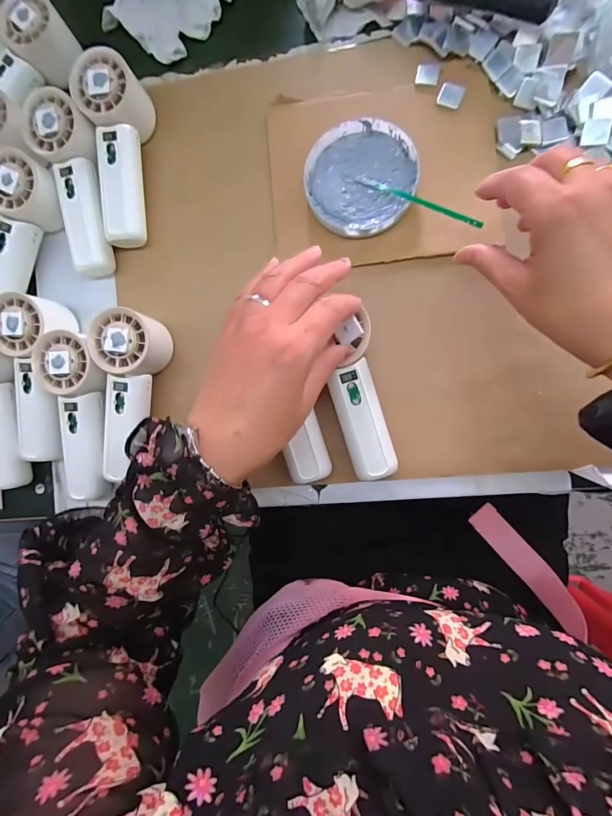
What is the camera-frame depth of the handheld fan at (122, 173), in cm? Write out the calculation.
Edges: (97, 46), (145, 243)
Actual size across the view ≈ 19.5 cm
Apparent size = √((145 − 97)² + (243 − 46)²) = 203 px
Focal length ≈ 370 px
Depth = focal length × actual size / apparent size = 370 × 19.5 / 203 = 35.5 cm
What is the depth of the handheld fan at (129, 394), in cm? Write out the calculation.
Edges: (101, 312), (121, 481)
Actual size across the view ≈ 16.0 cm
Apparent size = √((121 − 101)² + (481 − 312)²) = 170 px
Depth = focal length × actual size / apparent size = 370 × 16.0 / 170 = 34.8 cm
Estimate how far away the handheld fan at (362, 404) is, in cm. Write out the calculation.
Edges: (343, 326), (374, 481)
Actual size across the view ≈ 13.2 cm
Apparent size = √((374 − 343)² + (481 − 326)²) = 158 px
Depth = focal length × actual size / apparent size = 370 × 13.2 / 158 = 30.9 cm
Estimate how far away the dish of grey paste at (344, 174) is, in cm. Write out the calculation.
Edges: (360, 119), (360, 239)
Actual size across the view ≈ 11.0 cm
Apparent size = 239 − 119 = 120 px
Depth = focal length × actual size / apparent size = 370 × 11.0 / 120 = 33.9 cm
